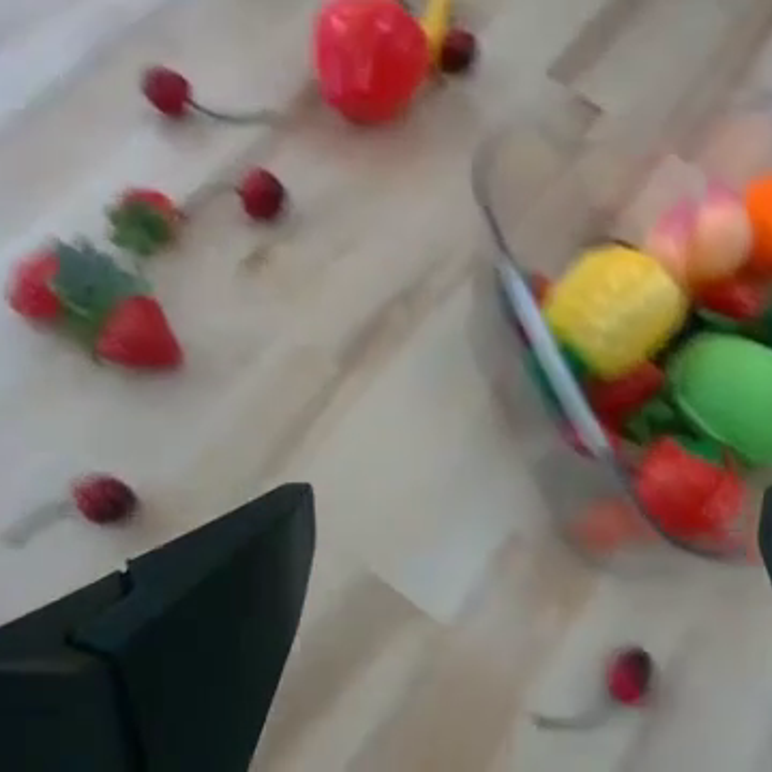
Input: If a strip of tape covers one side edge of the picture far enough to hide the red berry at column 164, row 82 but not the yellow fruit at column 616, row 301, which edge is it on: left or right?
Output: Left
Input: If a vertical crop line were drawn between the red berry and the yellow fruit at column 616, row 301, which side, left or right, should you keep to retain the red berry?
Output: Left
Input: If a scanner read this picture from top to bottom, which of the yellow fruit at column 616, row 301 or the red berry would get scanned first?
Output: The red berry
